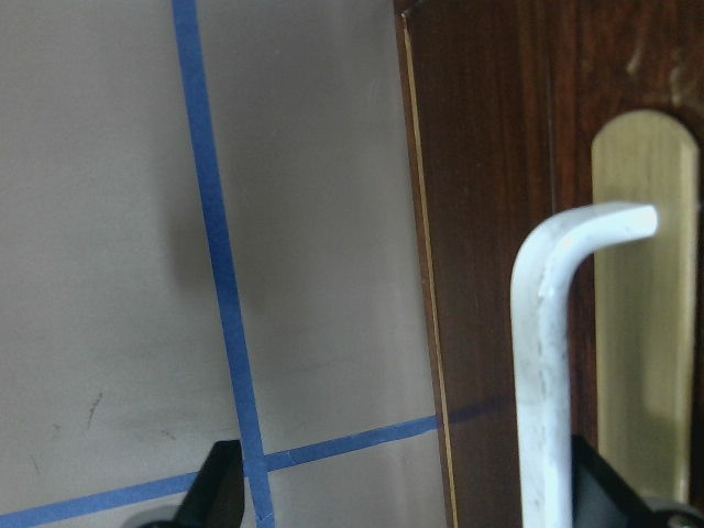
(1) how far to strafe and how far to raise or lower to aim at the white handle at (568, 237)
Tell me briefly.
Solution: Slide 35 mm right and 69 mm up.
(2) camera to the white handle at (568, 237) distance pls
Tell me briefly.
Solution: Roughly 112 mm.
